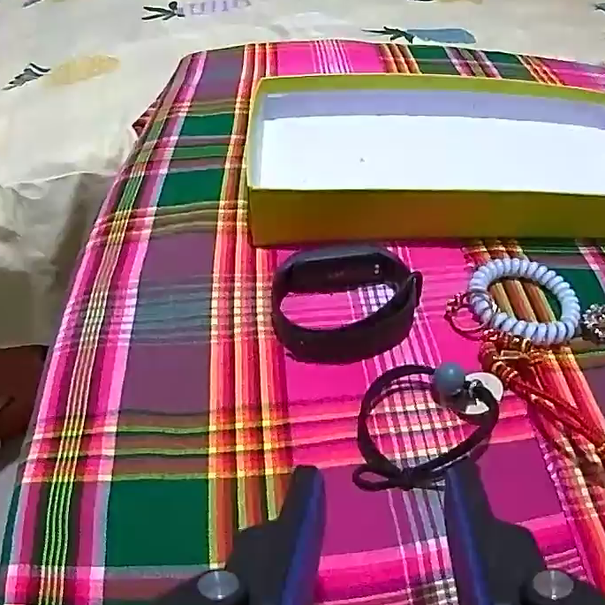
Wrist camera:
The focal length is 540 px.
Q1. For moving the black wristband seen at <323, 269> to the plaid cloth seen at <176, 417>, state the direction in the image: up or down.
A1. down

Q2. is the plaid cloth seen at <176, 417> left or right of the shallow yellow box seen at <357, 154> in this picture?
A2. left

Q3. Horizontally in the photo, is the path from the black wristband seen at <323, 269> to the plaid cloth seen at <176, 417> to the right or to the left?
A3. left

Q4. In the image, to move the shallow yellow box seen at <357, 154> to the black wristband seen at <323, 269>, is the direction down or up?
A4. down

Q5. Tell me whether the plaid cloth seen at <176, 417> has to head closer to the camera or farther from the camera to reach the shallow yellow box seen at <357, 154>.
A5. farther

